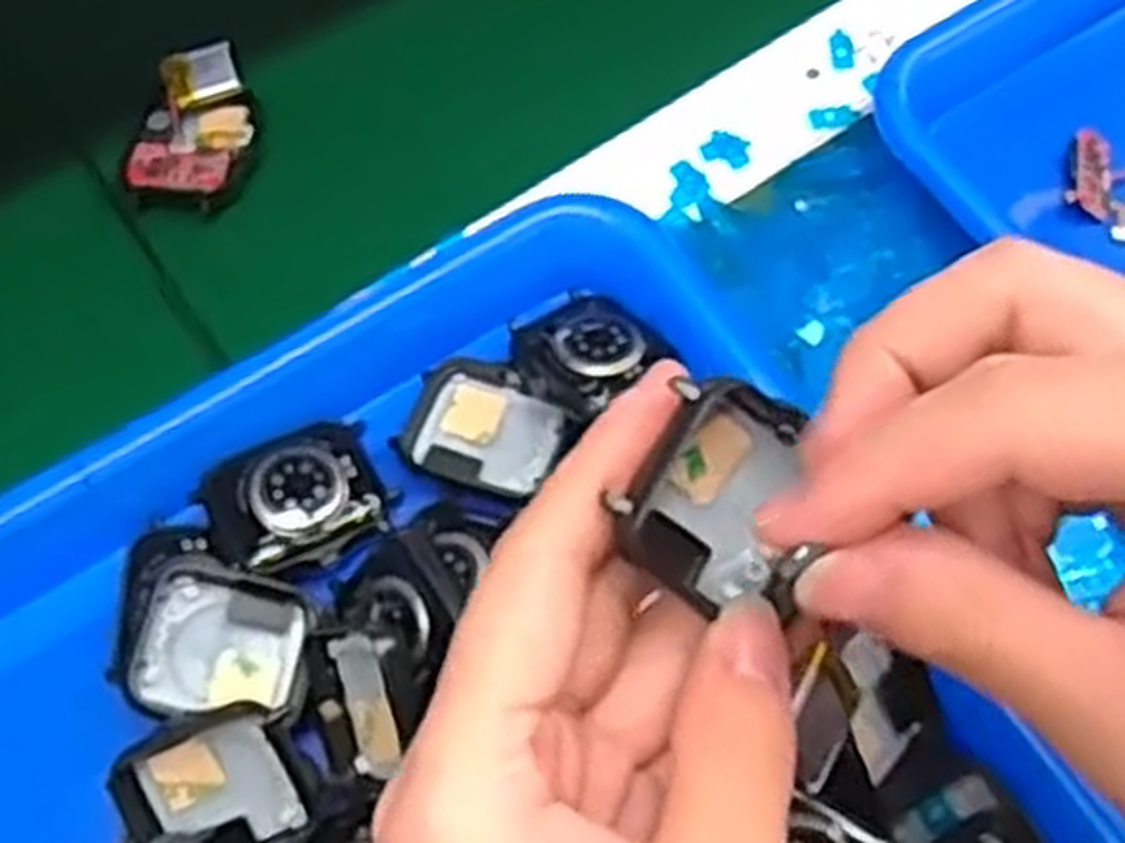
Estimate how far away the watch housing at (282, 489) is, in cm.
36.4
